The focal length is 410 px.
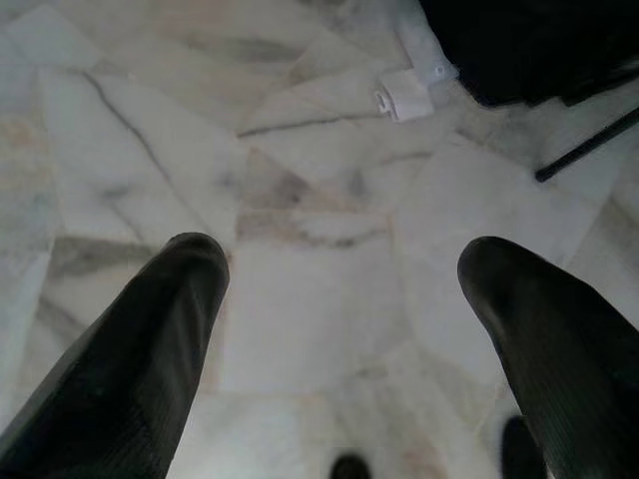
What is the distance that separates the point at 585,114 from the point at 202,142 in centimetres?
75.2

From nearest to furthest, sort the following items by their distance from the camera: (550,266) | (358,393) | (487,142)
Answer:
(550,266) < (358,393) < (487,142)

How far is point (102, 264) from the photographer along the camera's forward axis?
66.8cm

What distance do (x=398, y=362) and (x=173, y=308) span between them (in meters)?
0.624

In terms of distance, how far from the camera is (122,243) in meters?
0.678

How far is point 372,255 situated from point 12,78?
2.539 ft

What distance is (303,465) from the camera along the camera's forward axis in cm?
60.3

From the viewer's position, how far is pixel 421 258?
2.273 ft

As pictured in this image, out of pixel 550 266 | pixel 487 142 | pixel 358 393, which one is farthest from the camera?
pixel 487 142

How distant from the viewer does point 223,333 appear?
0.646 m

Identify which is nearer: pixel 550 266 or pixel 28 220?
pixel 550 266

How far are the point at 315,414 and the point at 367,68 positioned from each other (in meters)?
0.634

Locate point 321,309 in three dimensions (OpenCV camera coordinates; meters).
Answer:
(-0.004, 0.117, 0.663)

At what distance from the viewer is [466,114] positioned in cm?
78.1

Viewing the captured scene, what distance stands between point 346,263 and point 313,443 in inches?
11.13

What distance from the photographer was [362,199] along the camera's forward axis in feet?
2.354

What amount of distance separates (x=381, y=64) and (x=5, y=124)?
2.361ft

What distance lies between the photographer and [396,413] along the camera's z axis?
62.8 cm

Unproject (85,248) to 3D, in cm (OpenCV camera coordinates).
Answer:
(-39.9, 1.9, 67.4)

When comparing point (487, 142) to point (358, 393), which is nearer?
point (358, 393)

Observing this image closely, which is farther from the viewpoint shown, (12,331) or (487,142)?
(487,142)

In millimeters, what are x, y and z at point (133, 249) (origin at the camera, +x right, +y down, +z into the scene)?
(-320, 20, 677)

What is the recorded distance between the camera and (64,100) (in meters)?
0.774
